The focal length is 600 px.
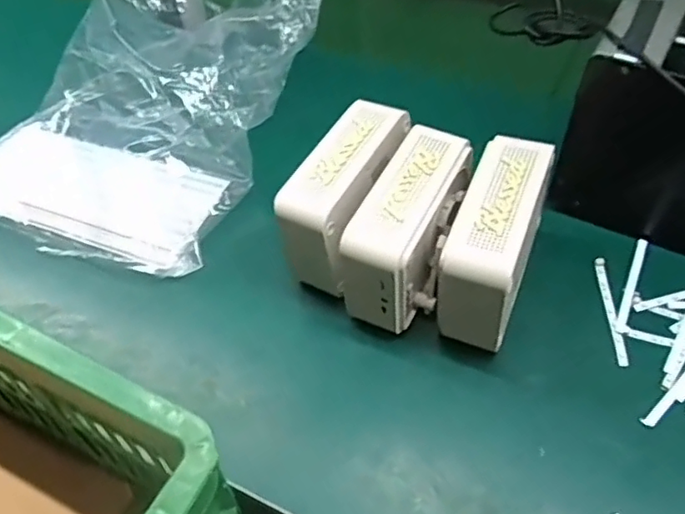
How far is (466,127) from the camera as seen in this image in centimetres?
95.7

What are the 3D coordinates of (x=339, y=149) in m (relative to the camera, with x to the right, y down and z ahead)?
(-0.002, -0.075, 0.421)

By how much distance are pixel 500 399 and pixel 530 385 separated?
0.073ft

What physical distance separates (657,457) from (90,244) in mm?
455

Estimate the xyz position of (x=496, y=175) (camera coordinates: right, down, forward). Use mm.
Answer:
(101, -53, 395)

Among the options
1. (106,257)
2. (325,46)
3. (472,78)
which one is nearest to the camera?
(106,257)

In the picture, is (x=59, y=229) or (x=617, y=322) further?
(x=59, y=229)

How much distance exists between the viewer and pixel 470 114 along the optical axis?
92.7 centimetres

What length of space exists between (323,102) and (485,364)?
82.1 cm

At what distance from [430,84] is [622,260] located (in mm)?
589

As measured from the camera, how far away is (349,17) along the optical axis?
1.036m

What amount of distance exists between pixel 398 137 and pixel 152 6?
0.310 m

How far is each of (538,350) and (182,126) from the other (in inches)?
13.34

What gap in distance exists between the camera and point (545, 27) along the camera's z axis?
0.441 meters

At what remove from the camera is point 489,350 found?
1.368 feet

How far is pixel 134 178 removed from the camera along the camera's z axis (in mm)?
542

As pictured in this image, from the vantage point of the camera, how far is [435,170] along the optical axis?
402 mm

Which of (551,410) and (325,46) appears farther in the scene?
(325,46)

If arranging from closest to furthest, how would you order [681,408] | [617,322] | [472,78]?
[681,408]
[617,322]
[472,78]

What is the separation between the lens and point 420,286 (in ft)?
1.434

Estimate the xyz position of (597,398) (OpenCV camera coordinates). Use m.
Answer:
(0.169, 0.094, 0.398)

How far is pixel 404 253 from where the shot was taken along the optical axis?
1.213 ft

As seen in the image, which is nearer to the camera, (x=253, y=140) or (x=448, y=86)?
(x=448, y=86)
